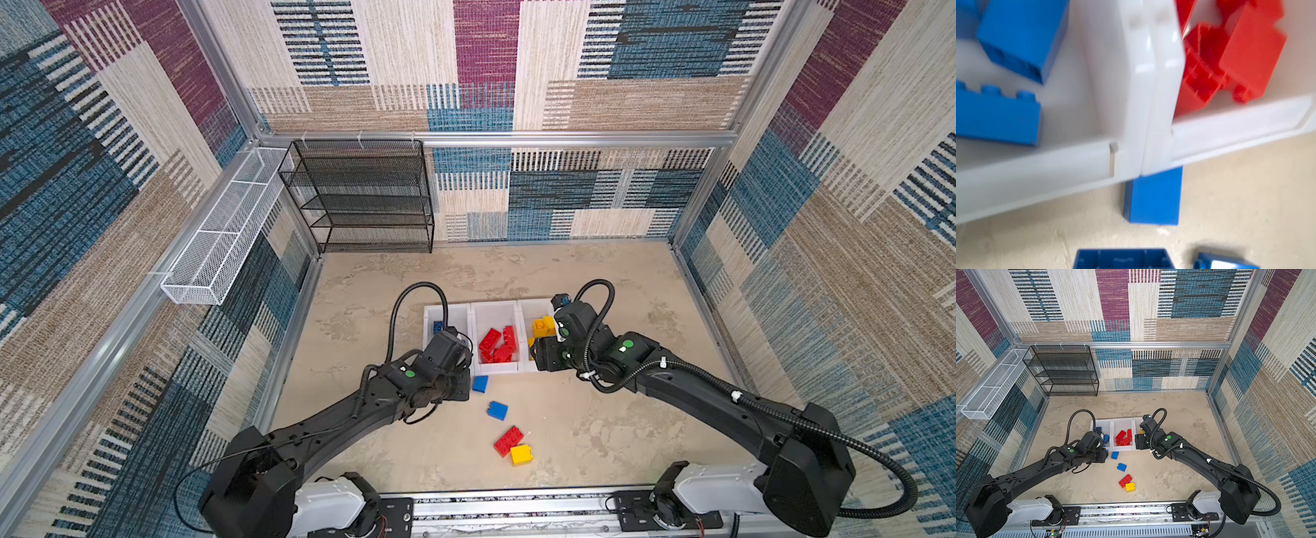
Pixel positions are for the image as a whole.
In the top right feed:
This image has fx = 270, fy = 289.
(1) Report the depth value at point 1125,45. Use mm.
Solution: 102
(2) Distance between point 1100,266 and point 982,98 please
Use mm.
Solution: 88
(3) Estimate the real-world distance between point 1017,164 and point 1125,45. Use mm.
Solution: 64
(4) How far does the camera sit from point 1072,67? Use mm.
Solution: 166
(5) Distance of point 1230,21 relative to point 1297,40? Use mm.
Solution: 44
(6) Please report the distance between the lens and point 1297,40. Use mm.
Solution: 172
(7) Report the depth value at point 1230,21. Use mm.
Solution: 164
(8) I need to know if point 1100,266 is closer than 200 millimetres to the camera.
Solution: yes
